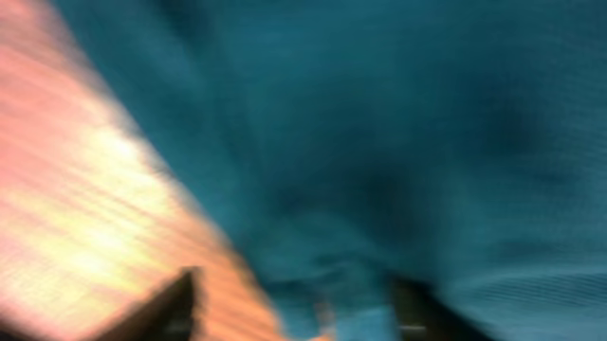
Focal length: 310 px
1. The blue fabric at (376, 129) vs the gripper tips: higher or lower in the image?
Higher.
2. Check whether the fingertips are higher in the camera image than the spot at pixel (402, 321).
Yes.
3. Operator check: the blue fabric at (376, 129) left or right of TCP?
Right.
